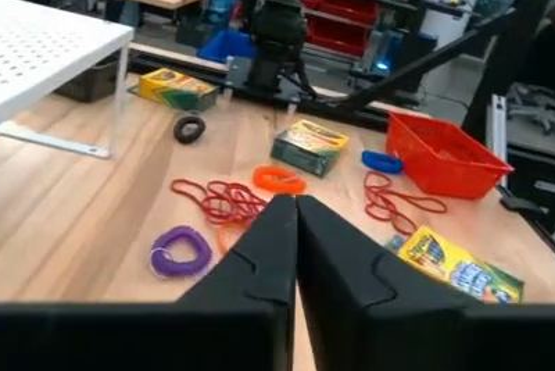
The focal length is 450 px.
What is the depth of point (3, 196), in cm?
37.4
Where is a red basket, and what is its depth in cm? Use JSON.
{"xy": [453, 168], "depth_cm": 55.5}
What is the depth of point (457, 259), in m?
0.402
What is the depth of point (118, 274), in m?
0.324
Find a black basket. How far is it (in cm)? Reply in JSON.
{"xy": [89, 88], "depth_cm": 58.2}
